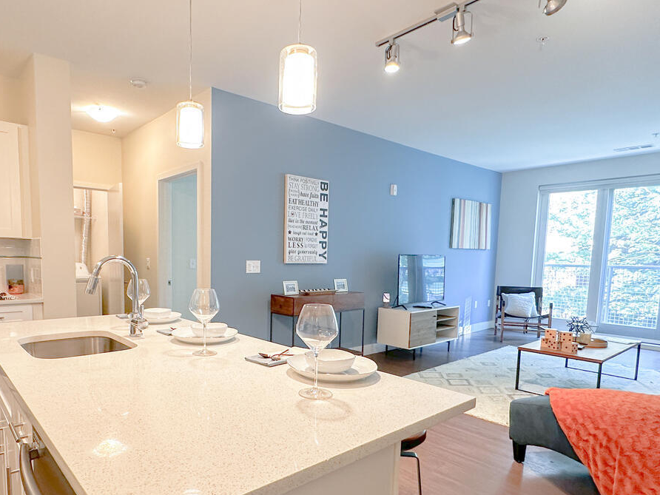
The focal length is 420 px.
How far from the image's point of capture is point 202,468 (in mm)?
659

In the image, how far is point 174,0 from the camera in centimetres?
248

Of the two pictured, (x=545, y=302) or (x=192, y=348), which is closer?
(x=192, y=348)

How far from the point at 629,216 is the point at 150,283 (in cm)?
663

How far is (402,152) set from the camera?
19.1ft

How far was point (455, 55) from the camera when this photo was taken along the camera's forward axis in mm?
3342

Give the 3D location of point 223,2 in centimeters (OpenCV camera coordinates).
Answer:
(-64, -139, 254)

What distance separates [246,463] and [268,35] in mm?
2844

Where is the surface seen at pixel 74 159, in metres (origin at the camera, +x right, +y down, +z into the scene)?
(-3.02, -1.02, 4.70)

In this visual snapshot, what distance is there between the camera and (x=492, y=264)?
7.81 metres

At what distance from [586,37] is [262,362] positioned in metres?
3.10

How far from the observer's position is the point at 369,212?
530 cm

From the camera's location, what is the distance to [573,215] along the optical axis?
7.08m

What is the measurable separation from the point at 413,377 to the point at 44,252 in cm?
348

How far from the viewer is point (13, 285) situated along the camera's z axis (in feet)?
10.3

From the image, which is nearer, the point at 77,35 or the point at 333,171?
the point at 77,35

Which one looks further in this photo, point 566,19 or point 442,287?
point 442,287

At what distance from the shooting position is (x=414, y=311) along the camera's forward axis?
16.3 ft

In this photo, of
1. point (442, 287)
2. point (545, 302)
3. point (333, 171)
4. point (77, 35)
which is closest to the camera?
point (77, 35)

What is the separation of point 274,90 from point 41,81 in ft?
6.01

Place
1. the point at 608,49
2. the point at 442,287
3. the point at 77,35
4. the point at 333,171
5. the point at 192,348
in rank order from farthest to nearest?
1. the point at 442,287
2. the point at 333,171
3. the point at 608,49
4. the point at 77,35
5. the point at 192,348

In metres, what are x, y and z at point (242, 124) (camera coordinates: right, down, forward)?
(-0.84, -1.10, 3.91)

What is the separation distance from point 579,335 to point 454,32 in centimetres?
305
